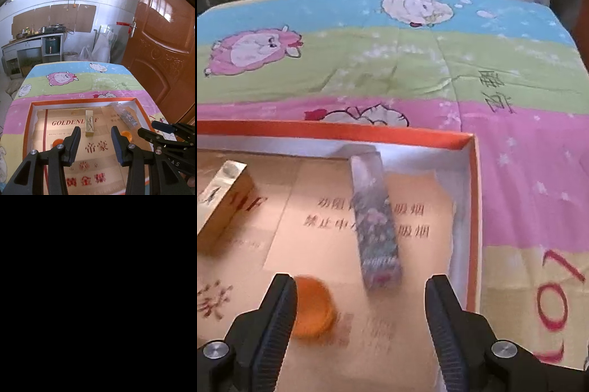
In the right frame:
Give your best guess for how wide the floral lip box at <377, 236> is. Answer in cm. Just about 2.0 cm.
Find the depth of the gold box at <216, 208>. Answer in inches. Roughly 7.7 in from the viewpoint.
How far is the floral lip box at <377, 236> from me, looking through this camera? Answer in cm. Close to 17.2 cm.
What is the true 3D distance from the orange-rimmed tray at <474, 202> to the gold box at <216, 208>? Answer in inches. roughly 5.8 in
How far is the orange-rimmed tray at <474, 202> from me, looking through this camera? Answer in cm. Looks like 17.1 cm.
